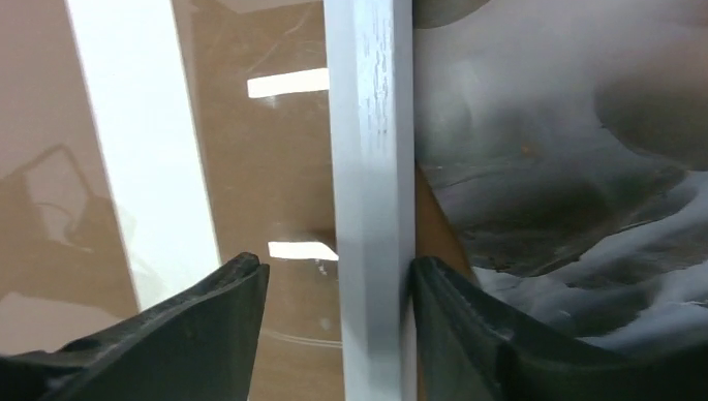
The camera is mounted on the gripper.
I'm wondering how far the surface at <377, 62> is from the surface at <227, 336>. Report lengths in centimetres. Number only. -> 8.0
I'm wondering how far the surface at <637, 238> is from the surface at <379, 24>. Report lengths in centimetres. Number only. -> 9.9
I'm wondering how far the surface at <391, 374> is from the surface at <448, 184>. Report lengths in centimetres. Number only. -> 6.4
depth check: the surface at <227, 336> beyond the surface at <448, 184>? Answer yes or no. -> No.
